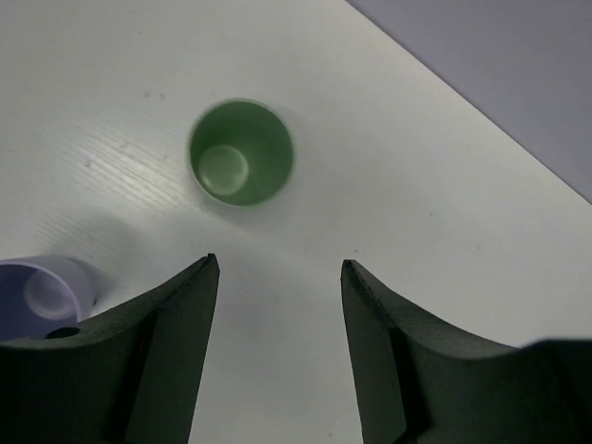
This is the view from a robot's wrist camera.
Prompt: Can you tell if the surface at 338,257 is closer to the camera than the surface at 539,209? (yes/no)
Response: Yes

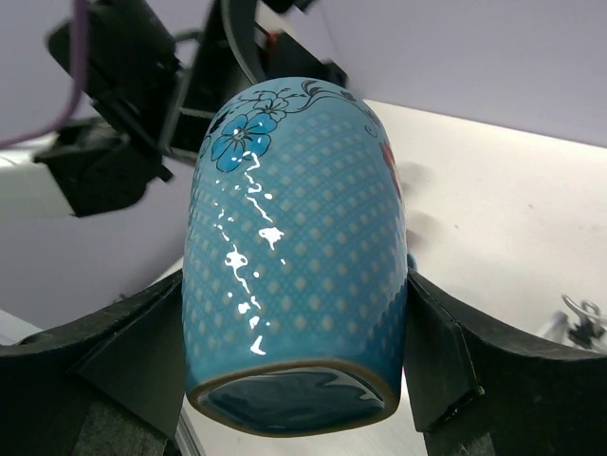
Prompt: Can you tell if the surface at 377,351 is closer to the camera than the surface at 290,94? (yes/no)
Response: Yes

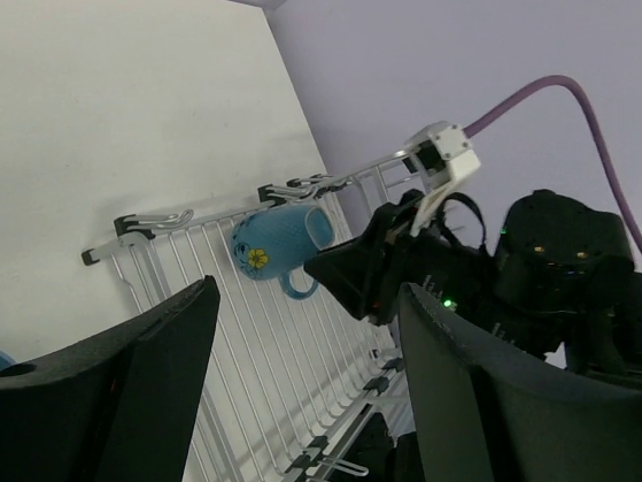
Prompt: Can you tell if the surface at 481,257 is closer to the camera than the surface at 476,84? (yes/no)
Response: Yes

